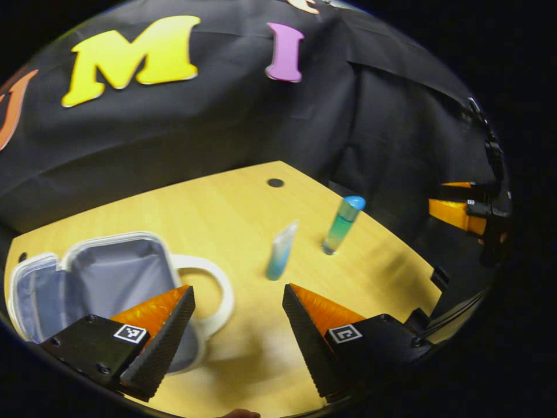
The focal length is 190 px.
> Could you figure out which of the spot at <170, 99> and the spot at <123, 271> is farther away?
The spot at <170, 99>
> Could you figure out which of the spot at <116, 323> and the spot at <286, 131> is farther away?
The spot at <286, 131>
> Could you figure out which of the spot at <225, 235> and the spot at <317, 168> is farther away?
The spot at <317, 168>
